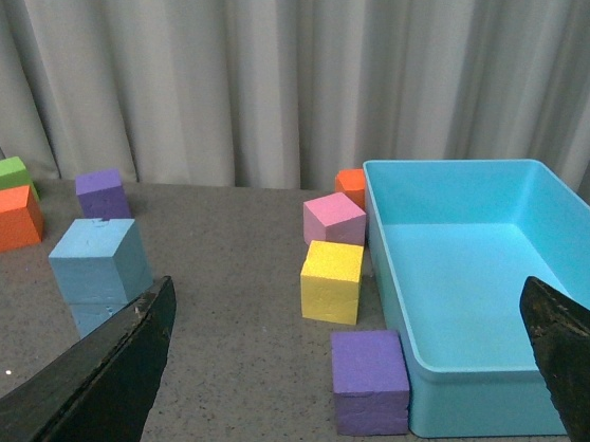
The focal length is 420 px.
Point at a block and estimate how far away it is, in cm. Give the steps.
Location: (371, 388)
Edge pixels: (334, 385), (408, 381)
Size in pixels = sqrt((408 - 334)^2 + (385 - 381)^2) = 74 px
Actual size ≈ 5.8 cm
Distance from the camera = focal length * actual size / size in pixels = 420 * 5.8 / 74 = 32.9 cm
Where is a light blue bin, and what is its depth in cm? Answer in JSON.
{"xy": [460, 229], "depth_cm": 60.1}
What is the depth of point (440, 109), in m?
0.635
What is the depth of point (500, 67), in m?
0.636
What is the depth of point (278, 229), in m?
0.606
